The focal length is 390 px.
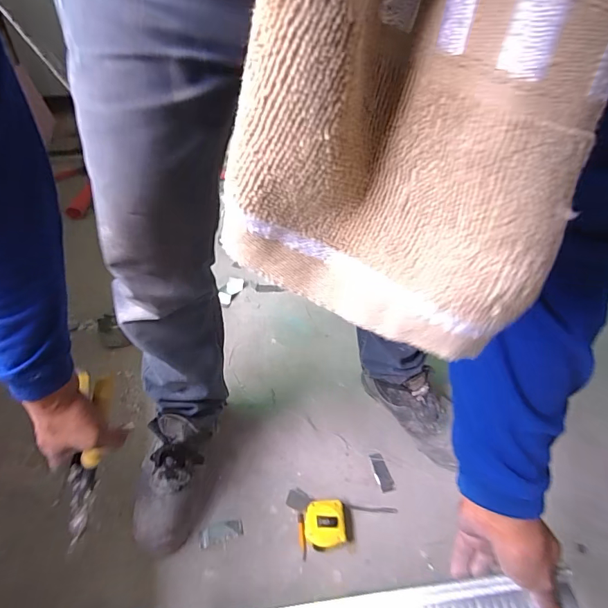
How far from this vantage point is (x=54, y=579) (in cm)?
60.7

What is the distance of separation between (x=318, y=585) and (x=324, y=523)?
0.082 metres

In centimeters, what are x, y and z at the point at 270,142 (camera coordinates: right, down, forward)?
(-0.8, -4.1, 9.7)

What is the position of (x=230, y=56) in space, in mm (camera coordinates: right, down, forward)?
(-74, -251, 387)

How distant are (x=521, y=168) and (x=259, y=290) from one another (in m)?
1.045

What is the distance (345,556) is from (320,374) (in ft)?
1.201

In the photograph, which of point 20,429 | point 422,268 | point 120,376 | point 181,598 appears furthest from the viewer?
point 120,376

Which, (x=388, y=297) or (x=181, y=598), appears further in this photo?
(x=181, y=598)

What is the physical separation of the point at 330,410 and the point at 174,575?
38.9 cm

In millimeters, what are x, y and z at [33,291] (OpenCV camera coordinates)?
(-226, -11, 329)

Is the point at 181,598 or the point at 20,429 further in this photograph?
the point at 20,429

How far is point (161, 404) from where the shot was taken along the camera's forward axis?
655mm

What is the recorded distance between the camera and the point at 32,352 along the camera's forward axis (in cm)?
35.7

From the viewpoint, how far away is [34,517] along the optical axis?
656mm

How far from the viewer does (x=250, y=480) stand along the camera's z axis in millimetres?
726

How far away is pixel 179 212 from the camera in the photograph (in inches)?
17.57

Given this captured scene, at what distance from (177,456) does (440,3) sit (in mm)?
700

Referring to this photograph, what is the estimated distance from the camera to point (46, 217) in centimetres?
31.6

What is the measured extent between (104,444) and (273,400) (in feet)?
1.470

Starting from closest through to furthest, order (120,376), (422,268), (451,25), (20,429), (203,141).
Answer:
(451,25) < (422,268) < (203,141) < (20,429) < (120,376)

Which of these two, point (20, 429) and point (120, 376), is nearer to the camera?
point (20, 429)

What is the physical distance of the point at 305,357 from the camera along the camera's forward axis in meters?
0.945

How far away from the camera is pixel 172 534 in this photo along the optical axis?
0.616 meters
